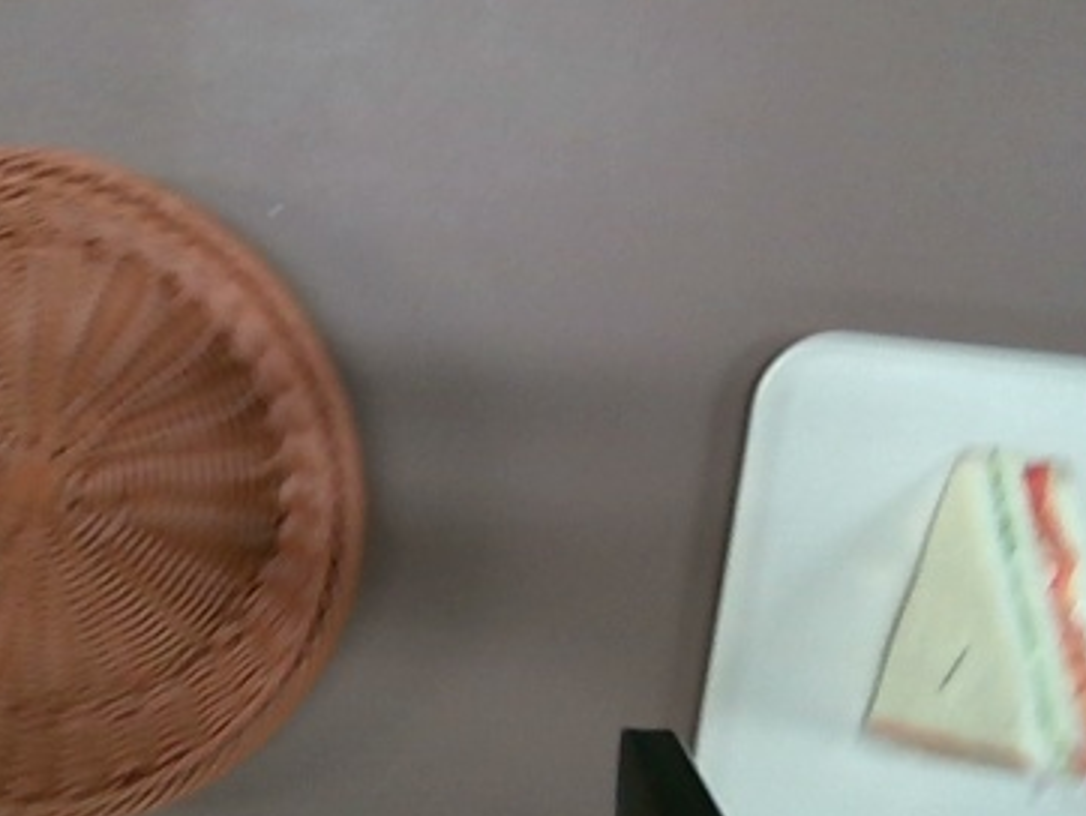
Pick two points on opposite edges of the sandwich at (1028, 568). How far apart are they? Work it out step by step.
Actual size ≈ 14.9 cm
Opposite edges: (982, 762), (1055, 459)
Apparent size = √((1055 - 982)² + (762 - 459)²) = 312 px
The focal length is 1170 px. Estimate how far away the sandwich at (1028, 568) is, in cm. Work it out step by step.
Distance = focal length · actual size / apparent size = 1170 · 14.9 / 312 = 55.9 cm
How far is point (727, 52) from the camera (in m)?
0.504
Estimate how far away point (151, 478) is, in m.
0.523
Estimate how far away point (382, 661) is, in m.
0.549
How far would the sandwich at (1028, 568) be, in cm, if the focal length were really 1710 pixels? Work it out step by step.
Distance = focal length · actual size / apparent size = 1710 · 14.9 / 312 = 81.7 cm
